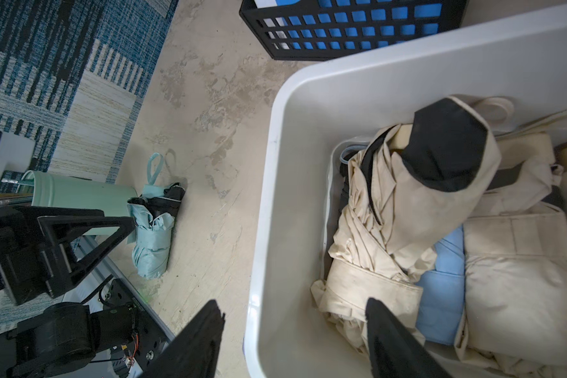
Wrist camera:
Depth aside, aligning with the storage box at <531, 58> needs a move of 13.2 centimeters right and 9.6 centimeters up.
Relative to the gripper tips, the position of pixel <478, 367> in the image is lower.
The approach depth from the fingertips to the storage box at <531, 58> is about 7.7 centimeters.
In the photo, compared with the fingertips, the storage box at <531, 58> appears higher.
